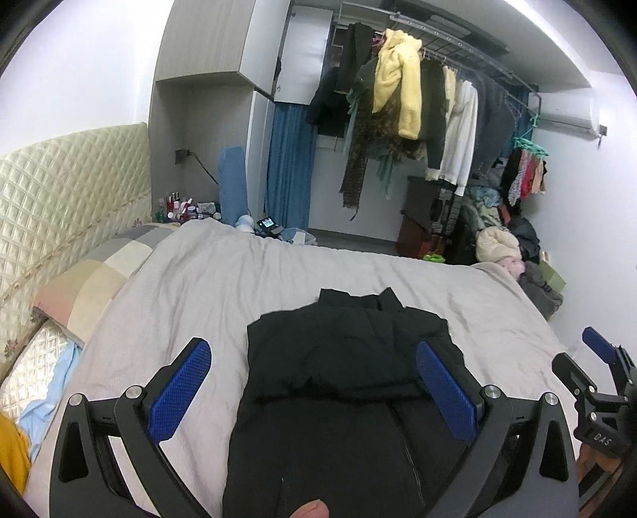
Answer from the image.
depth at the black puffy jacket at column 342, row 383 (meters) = 0.376
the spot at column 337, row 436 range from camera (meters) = 0.336
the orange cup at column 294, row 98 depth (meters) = Not in the image.
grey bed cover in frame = True.
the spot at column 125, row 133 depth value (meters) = 0.682
